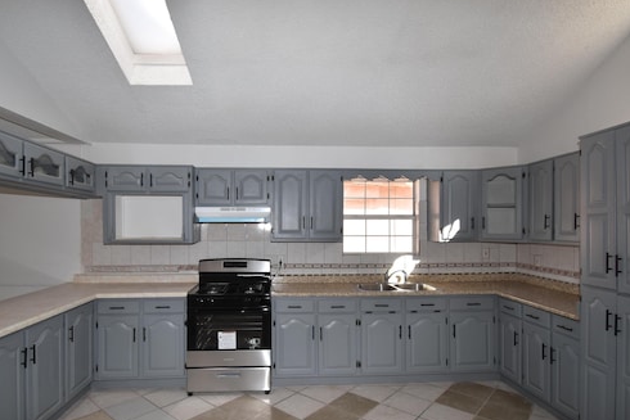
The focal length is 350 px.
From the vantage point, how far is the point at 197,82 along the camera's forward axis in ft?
10.3

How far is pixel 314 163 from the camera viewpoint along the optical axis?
13.4 feet

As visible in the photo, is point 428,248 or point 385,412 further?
point 428,248

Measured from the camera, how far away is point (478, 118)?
12.7 feet

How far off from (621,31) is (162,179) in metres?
4.14

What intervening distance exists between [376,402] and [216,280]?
1903 mm

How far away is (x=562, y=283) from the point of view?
3698mm

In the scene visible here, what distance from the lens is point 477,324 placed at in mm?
3554

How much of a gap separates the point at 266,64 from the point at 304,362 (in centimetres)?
273

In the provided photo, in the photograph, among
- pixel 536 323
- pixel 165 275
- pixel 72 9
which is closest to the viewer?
pixel 72 9

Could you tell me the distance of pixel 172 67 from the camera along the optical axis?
3.12m

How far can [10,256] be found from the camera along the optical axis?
3531 mm

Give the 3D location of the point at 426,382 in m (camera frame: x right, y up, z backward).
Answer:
(1.08, -1.71, -3.46)

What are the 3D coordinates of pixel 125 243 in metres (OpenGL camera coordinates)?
(-1.97, -0.35, -3.44)

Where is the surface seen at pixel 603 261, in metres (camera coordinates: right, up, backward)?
(1.86, -0.35, -2.44)

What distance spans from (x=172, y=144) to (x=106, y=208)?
1004 mm

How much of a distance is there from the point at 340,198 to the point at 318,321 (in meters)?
1.33

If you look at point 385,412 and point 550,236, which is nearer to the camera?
point 385,412

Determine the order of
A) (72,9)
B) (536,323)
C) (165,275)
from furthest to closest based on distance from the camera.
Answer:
1. (165,275)
2. (536,323)
3. (72,9)

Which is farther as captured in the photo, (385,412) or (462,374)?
(462,374)

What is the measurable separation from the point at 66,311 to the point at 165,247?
1288mm

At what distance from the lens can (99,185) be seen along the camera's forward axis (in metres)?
3.45

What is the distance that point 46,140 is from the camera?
3.55 meters
